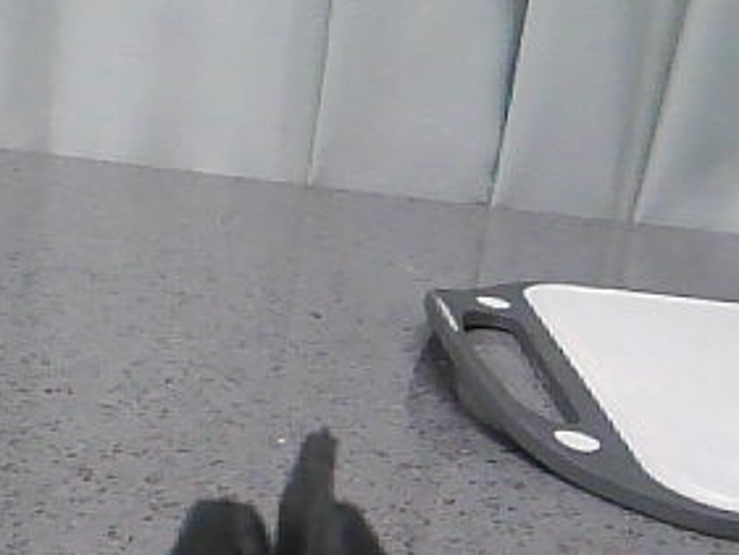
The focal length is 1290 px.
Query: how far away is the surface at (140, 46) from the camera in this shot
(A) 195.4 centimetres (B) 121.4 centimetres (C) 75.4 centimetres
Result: (C)
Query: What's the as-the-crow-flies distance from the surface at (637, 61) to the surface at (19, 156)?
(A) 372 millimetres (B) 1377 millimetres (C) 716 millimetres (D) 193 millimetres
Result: (A)
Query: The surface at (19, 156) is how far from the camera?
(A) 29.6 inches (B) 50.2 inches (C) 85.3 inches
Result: (A)
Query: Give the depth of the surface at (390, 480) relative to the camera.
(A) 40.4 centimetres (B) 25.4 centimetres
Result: (A)
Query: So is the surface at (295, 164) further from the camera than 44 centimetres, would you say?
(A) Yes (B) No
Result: (A)
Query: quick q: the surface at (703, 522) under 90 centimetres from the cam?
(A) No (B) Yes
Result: (B)
